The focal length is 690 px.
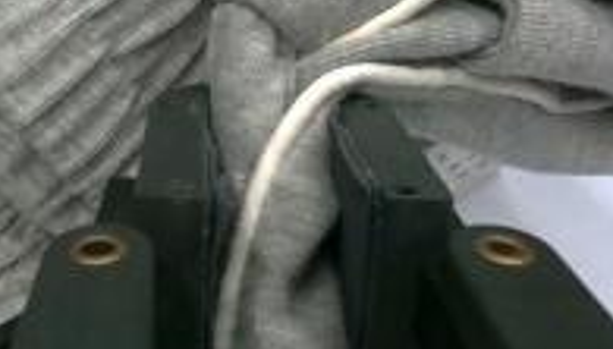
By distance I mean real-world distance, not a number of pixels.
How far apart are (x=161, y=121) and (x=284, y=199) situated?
0.75 inches

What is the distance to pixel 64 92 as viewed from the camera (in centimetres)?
9.3

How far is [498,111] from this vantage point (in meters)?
0.115

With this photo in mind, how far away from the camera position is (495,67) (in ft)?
0.332

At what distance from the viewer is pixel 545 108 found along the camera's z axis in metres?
0.116

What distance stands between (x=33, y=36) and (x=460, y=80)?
0.062 metres

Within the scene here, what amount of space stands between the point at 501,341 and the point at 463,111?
0.190ft

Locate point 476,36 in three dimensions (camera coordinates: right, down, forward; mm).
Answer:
(23, -20, 98)

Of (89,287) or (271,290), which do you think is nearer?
(89,287)

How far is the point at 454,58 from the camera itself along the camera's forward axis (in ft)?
0.335

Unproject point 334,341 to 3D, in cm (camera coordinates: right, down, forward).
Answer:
(0.3, 2.0, 8.8)

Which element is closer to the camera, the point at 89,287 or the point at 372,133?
the point at 89,287

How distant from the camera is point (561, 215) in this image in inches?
11.97

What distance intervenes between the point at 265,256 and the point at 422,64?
37 mm

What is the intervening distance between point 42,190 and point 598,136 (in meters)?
0.094

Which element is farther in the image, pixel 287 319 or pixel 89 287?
pixel 287 319

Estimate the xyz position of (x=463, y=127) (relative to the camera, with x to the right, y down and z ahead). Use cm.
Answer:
(2.5, -0.8, 11.6)

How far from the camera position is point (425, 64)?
0.333ft

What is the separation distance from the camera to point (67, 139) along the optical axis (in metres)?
0.097

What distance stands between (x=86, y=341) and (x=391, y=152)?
43 millimetres

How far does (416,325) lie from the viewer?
0.079m
